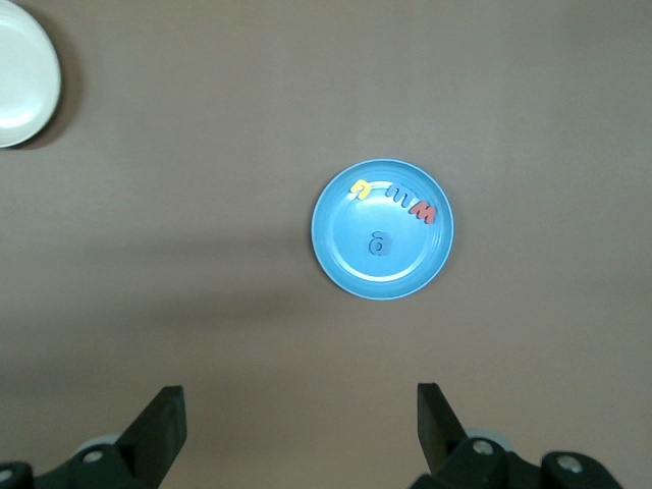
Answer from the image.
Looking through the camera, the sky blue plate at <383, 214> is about fifty-seven centimetres away.
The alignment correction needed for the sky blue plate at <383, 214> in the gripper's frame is nine centimetres right and six centimetres up.
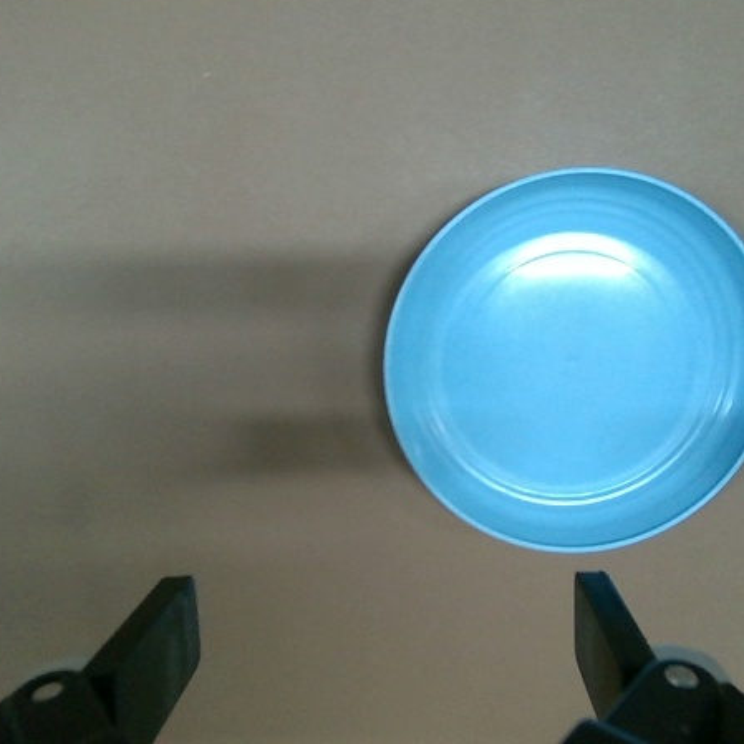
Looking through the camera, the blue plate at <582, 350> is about thirty-four centimetres away.
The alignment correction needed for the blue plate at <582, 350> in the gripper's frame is nine centimetres right and four centimetres up.
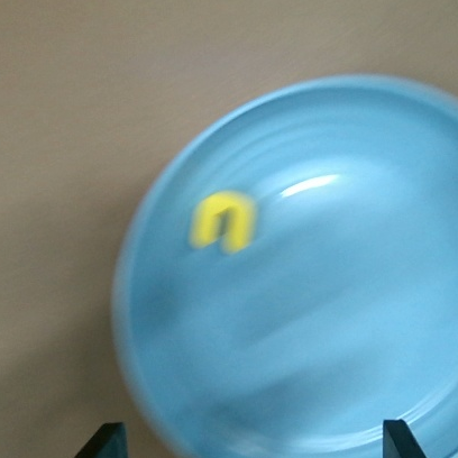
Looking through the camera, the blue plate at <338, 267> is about twenty-one centimetres away.
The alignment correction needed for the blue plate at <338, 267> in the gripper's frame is four centimetres right and five centimetres up.
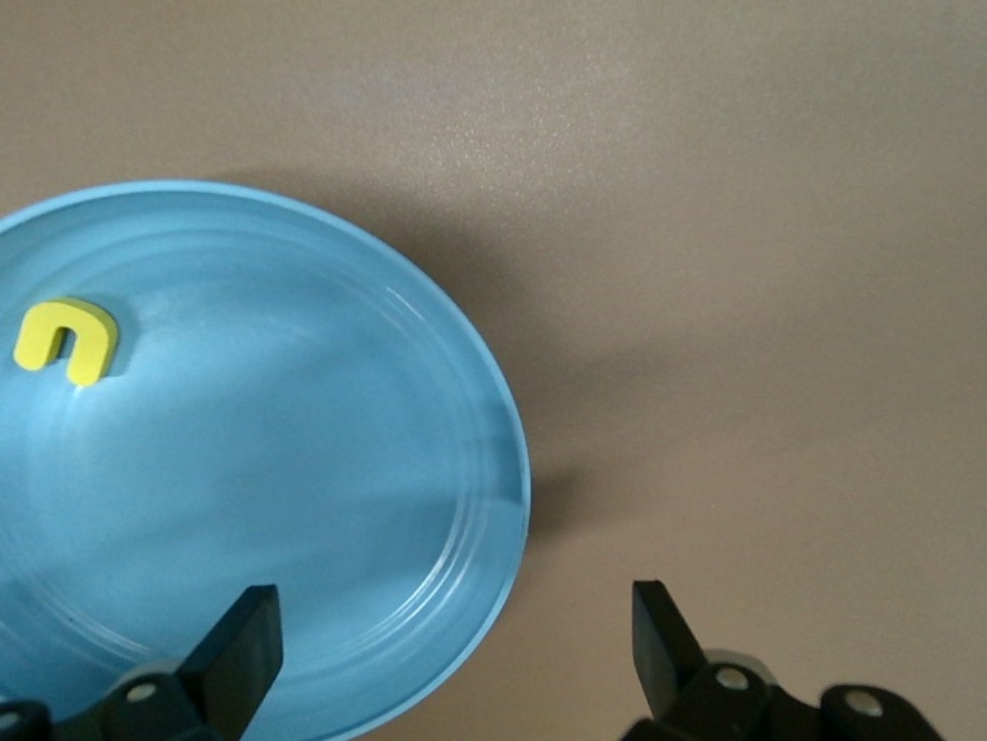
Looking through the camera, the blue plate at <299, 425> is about twenty centimetres away.
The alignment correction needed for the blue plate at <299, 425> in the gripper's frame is six centimetres left and four centimetres up.
